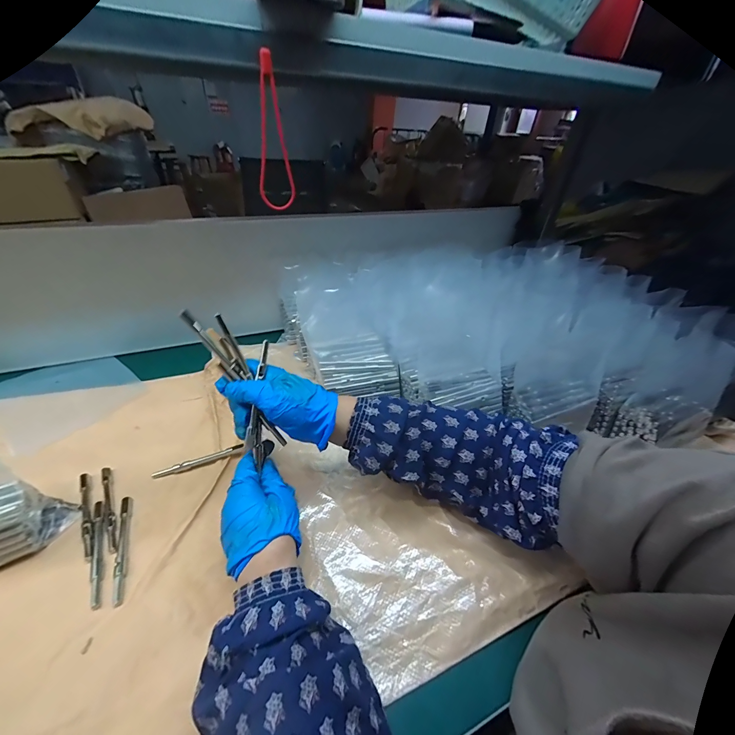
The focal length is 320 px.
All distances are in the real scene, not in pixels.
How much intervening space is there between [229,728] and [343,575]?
13.5 centimetres

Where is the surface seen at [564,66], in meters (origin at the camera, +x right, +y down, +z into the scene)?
(0.261, -0.400, 0.424)

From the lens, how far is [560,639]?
0.796 feet

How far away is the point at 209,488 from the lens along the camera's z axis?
38.7 cm

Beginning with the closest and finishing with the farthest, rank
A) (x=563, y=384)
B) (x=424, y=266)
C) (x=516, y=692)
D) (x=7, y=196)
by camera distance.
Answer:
(x=516, y=692) < (x=563, y=384) < (x=424, y=266) < (x=7, y=196)

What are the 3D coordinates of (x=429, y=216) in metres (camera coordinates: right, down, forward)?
(0.123, -0.297, 0.629)

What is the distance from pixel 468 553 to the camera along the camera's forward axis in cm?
33.9

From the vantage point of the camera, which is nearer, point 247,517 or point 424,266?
point 247,517

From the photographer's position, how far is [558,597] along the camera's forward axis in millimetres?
317

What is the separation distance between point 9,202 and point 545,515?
2019 millimetres

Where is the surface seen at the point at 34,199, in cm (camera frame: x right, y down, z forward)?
(-135.8, -68.6, 129.9)

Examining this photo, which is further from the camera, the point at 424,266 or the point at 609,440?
the point at 424,266

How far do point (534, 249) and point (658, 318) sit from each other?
0.315 meters

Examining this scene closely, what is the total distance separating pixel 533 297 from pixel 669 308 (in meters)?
0.188

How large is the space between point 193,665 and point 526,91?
2.469 ft

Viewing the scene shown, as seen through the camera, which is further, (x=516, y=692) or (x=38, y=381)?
(x=38, y=381)

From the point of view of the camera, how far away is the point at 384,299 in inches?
21.99

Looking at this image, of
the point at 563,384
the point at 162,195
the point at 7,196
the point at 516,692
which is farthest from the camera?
the point at 162,195

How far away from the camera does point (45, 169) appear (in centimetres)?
126.5

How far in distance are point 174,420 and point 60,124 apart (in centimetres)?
187.7

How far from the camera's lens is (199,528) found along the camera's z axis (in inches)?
13.61

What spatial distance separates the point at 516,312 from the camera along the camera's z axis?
51.0 cm

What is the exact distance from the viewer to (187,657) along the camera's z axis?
0.269 m
